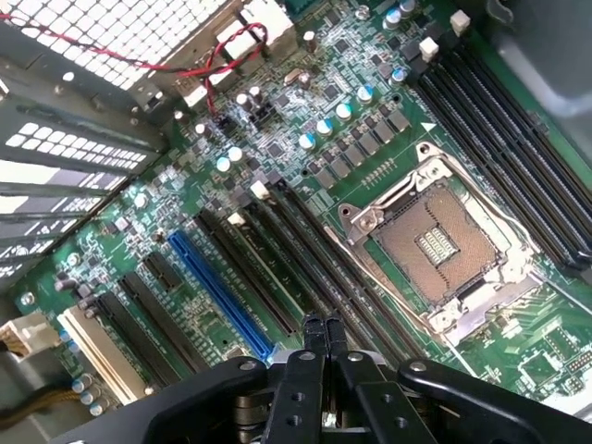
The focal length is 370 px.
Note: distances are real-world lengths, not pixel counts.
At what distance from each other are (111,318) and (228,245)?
8.5 cm

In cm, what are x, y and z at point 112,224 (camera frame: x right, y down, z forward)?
(-11.3, -0.1, 22.3)

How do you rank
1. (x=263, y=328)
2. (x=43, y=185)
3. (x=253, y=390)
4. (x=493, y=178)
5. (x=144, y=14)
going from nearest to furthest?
(x=253, y=390) < (x=144, y=14) < (x=43, y=185) < (x=493, y=178) < (x=263, y=328)

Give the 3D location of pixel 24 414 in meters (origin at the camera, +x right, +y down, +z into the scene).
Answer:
(-0.150, 0.104, 0.199)

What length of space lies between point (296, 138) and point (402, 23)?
0.286ft

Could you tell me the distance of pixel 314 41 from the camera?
0.20 metres

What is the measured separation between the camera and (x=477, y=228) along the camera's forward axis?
20.2 centimetres

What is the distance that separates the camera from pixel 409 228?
0.673 feet

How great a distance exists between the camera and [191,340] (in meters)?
0.22

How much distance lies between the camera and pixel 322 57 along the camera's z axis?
0.681 ft

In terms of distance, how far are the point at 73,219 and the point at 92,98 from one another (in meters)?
0.08

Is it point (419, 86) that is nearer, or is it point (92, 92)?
point (92, 92)

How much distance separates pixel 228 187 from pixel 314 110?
67mm

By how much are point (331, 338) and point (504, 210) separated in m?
0.13

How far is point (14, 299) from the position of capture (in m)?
0.23

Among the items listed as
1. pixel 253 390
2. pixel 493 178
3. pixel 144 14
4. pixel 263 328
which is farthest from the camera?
pixel 263 328

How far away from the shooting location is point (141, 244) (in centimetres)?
22.4

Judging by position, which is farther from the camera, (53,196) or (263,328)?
(263,328)

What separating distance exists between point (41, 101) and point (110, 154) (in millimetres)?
54

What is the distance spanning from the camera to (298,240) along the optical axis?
0.21m

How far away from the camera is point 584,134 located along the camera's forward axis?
18.7 centimetres

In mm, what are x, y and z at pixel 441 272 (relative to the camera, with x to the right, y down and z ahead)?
(83, 26, 205)

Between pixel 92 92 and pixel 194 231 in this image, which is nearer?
pixel 92 92
